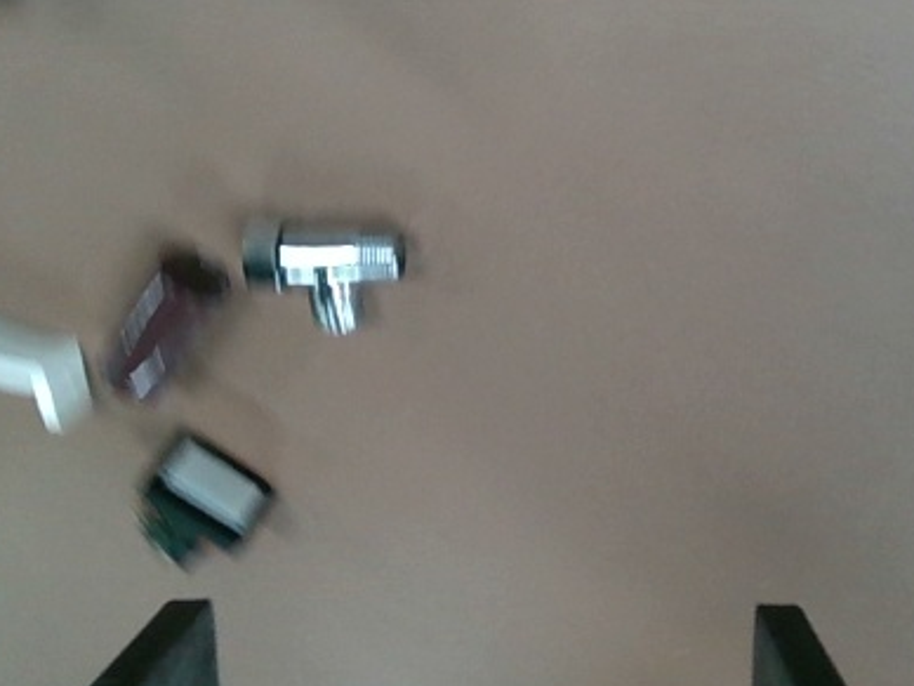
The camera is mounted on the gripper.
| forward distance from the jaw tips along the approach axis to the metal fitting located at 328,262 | 0.170 meters. |
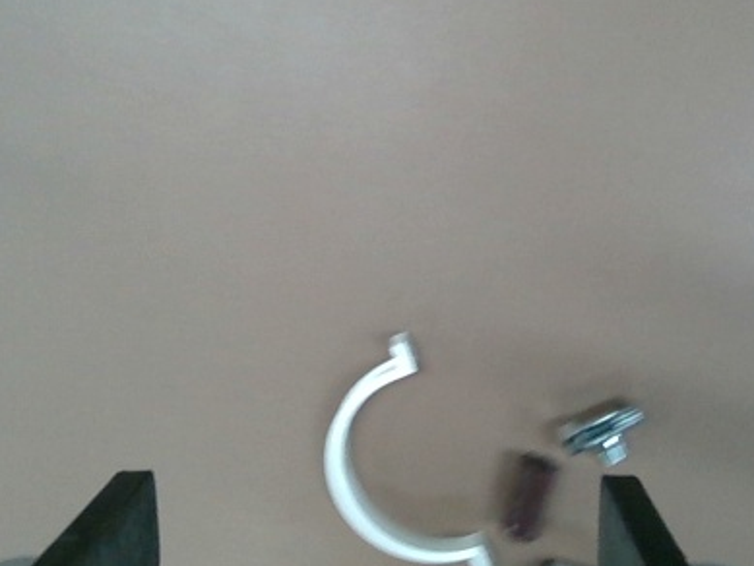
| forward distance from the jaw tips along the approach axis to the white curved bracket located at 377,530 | 0.400 meters. |
